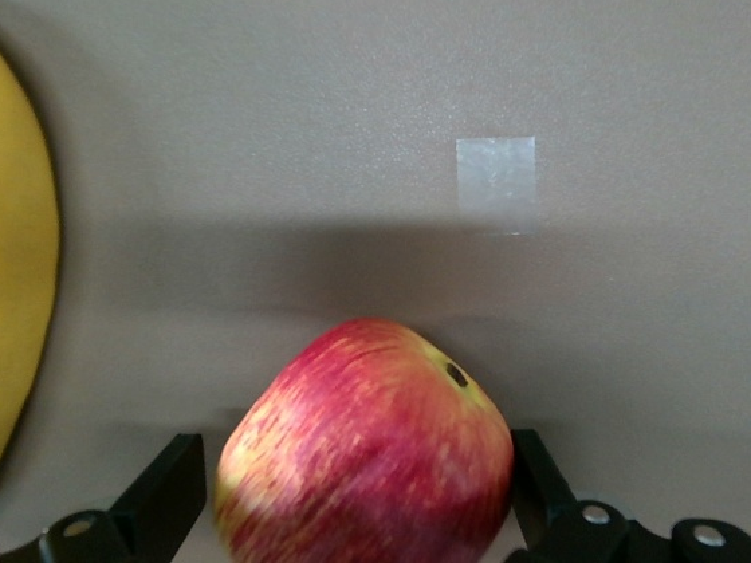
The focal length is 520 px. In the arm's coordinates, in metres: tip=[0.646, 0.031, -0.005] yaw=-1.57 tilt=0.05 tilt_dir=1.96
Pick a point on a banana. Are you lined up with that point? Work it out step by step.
Banana: pixel (2, 283)
Going straight down, the gripper lands at: (360, 443)
Offset right in the image ≈ -0.094 m
Offset up in the image ≈ 0.056 m
Image right, in the arm's axes = (cos(yaw), sin(yaw)) = (cos(-1.57), sin(-1.57)) = (0.001, -1.000)
Image up, in the arm's axes = (-sin(yaw), cos(yaw)) = (1.000, 0.001)
Move = offset right · image right + offset up · image up = -0.094 · (0.001, -1.000) + 0.056 · (1.000, 0.001) = (0.056, 0.094) m
Target = tip + move = (0.646, 0.031) + (0.056, 0.094) = (0.702, 0.125) m
Length of the move = √(0.056² + 0.094²) = 0.109 m
Lined up (within 0.02 m)? 0.109 ≥ 0.02, so no
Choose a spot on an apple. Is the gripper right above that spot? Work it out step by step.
Apple: pixel (369, 449)
Going straight down, the gripper lands at: (360, 443)
Offset right in the image ≈ 0.008 m
Offset up in the image ≈ 0.023 m
Image right, in the arm's axes = (cos(yaw), sin(yaw)) = (cos(-1.57), sin(-1.57)) = (0.001, -1.000)
Image up, in the arm's axes = (-sin(yaw), cos(yaw)) = (1.000, 0.001)
Move = offset right · image right + offset up · image up = 0.008 · (0.001, -1.000) + 0.023 · (1.000, 0.001) = (0.023, -0.008) m
Target = tip + move = (0.646, 0.031) + (0.023, -0.008) = (0.669, 0.023) m
Length of the move = √(0.023² + (-0.008)²) = 0.024 m
Lined up (within 0.02 m)? 0.024 ≥ 0.02, so no
